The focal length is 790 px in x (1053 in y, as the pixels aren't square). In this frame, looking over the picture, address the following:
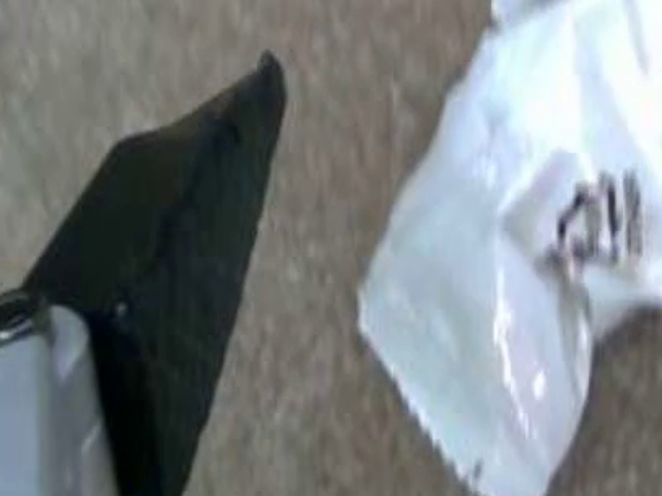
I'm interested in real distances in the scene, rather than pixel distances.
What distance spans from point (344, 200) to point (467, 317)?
3.4 cm

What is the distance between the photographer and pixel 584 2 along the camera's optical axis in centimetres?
14.0

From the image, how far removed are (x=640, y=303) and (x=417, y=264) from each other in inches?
1.67

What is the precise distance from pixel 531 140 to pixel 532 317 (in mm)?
25

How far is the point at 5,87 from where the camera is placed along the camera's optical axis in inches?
8.08

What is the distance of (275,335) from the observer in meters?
0.17

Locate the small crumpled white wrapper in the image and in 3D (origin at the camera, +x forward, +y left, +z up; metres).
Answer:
(563,243), at (0.142, -0.042, 0.001)

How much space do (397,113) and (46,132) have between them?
0.09m

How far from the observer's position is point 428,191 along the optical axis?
15.5cm

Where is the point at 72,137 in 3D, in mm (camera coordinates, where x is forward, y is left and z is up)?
(196, 59, 20)

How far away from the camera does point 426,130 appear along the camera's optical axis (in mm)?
162

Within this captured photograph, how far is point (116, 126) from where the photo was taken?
19.2cm

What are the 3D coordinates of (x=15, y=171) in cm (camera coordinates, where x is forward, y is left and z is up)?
(20.1, 7.3, 1.5)

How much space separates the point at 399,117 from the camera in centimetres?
16.5

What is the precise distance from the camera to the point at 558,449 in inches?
5.61
